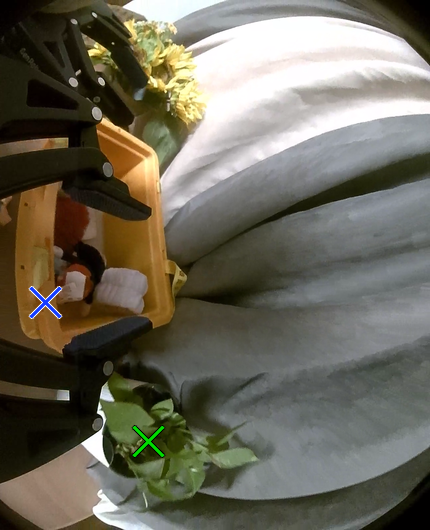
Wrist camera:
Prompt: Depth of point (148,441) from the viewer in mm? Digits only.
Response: 139

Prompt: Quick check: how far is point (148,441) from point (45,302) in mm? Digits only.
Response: 158

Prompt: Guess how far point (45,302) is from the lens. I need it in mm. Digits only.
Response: 131

